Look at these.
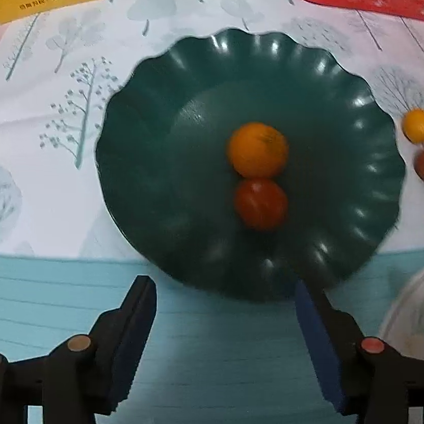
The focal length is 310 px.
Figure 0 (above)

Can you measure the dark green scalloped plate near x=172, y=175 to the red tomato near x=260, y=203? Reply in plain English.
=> Roughly 7.4cm.
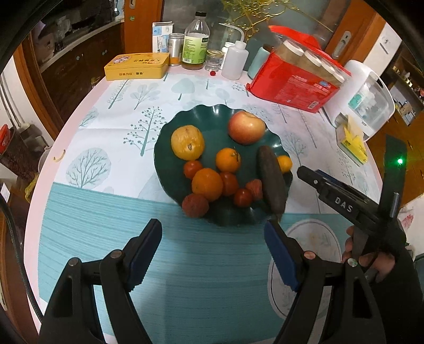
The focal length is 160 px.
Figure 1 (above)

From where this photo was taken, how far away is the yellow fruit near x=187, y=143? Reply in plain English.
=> I'd estimate 23.4cm.
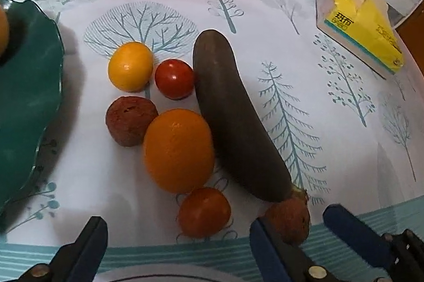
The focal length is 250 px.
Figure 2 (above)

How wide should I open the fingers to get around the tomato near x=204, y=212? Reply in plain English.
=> Best guess: 3.0cm.
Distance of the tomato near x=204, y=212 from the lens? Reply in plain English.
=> Around 13.1cm.
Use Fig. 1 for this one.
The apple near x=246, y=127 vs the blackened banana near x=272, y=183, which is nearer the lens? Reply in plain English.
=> The blackened banana, it seems.
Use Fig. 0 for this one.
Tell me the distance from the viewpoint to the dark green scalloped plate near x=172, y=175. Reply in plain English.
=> 23.5cm, roughly.
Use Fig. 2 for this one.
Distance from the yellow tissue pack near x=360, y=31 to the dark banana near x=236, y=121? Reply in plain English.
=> roughly 25.7cm
